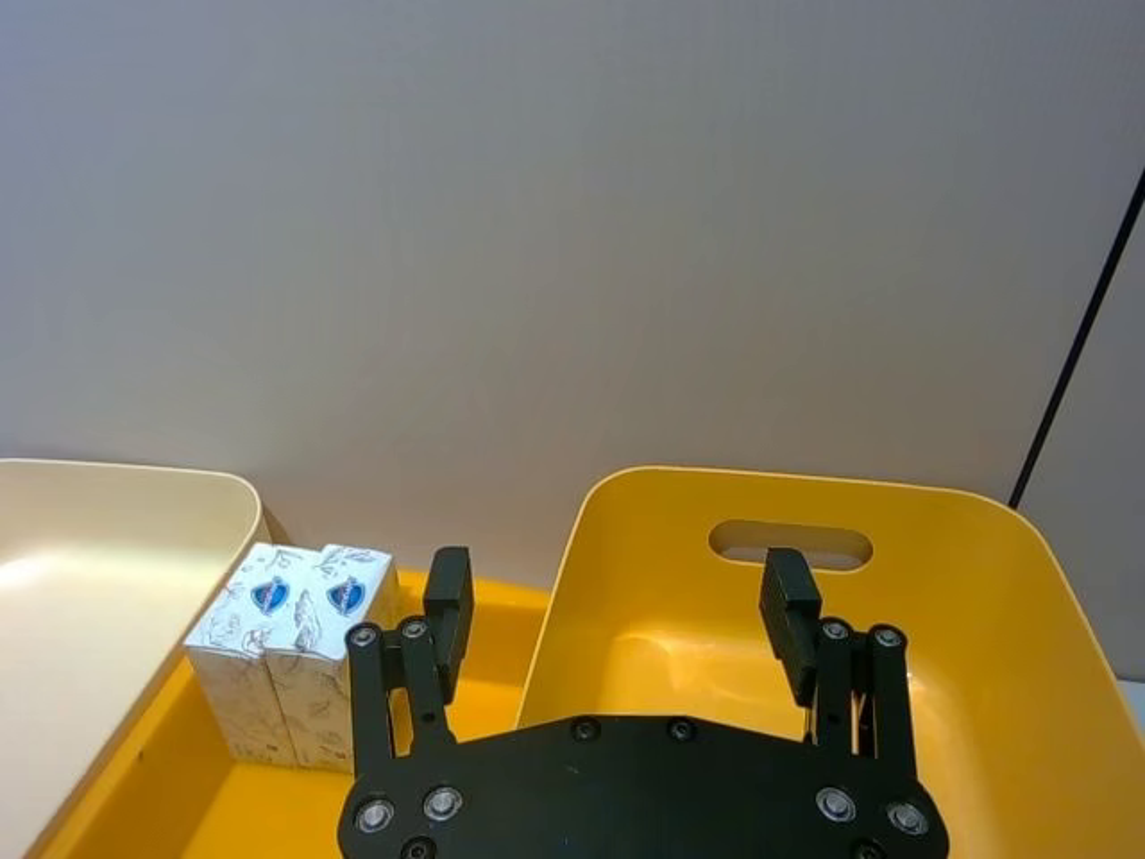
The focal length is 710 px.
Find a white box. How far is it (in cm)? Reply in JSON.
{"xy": [351, 586], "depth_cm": 31.4}
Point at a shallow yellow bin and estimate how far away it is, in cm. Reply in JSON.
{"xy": [1031, 759], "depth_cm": 28.3}
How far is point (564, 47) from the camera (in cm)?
24.6
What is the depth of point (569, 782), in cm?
11.3
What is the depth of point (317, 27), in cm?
25.9
